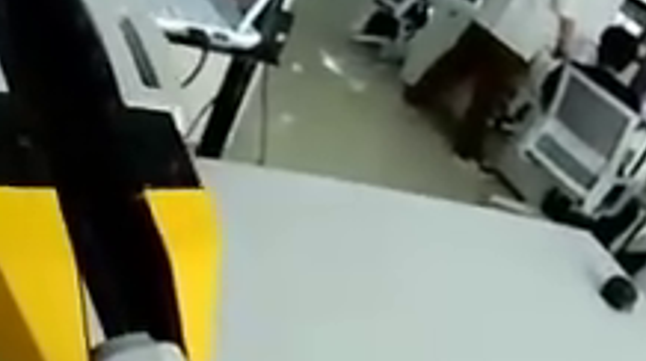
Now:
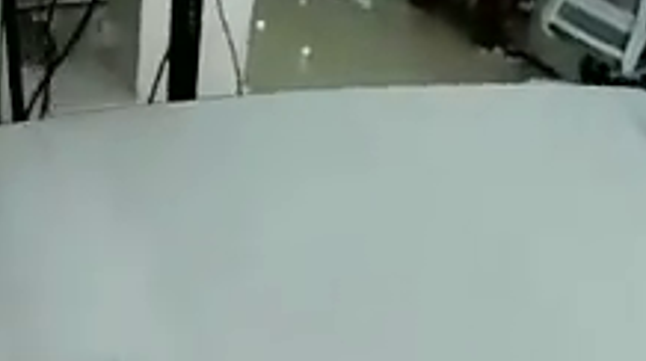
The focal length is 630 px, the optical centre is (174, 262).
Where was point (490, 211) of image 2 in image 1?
[439, 306]
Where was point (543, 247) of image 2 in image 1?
[474, 342]
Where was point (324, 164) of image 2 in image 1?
[322, 241]
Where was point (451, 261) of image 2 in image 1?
[404, 336]
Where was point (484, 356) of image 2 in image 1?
out of view
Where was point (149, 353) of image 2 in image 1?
hidden
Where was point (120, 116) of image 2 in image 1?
hidden
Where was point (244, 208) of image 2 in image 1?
[261, 261]
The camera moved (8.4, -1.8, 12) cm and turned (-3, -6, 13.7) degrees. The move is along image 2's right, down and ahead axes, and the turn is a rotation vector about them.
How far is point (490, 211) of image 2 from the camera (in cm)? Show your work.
Same point in image 1: (439, 306)
Lens distortion: too large to triangulate
Estimated depth ≈ 46.8 cm
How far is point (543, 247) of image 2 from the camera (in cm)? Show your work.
Same point in image 1: (474, 342)
Lens distortion: too large to triangulate
Estimated depth ≈ 44.0 cm
